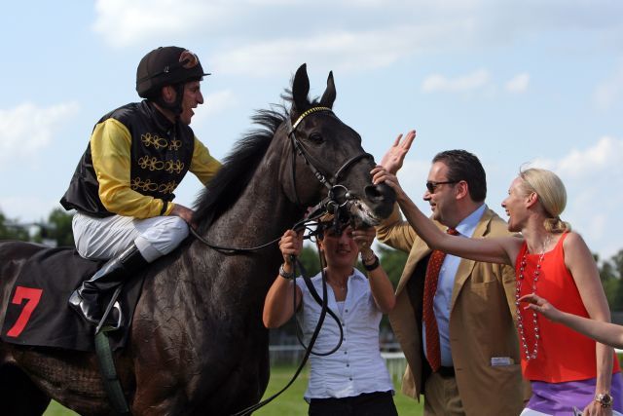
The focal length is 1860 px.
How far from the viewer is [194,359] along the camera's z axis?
32.6 ft

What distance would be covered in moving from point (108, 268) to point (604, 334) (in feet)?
12.2

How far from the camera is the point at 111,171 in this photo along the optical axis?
34.9 ft

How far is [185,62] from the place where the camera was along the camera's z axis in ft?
37.5

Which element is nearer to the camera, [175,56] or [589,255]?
[589,255]

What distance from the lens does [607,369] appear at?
802 cm

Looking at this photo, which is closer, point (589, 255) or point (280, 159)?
point (589, 255)

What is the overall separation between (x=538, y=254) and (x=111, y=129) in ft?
10.4

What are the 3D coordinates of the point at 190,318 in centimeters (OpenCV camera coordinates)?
(-66, 60, 1017)

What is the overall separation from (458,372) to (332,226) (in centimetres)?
107

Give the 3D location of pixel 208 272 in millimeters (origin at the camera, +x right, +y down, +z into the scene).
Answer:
(-576, 361, 10453)

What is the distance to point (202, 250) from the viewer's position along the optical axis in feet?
34.8

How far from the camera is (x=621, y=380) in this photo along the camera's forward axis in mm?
8336

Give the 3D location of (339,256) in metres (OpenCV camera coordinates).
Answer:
(0.15, 0.27, 10.36)

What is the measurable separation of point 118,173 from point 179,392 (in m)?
1.40

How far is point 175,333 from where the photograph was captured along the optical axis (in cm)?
1012

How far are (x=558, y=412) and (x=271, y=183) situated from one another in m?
2.67

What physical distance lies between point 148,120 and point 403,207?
235 centimetres

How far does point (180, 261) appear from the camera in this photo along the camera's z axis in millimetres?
10648

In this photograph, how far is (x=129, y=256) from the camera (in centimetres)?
1052

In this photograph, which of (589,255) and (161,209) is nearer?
(589,255)
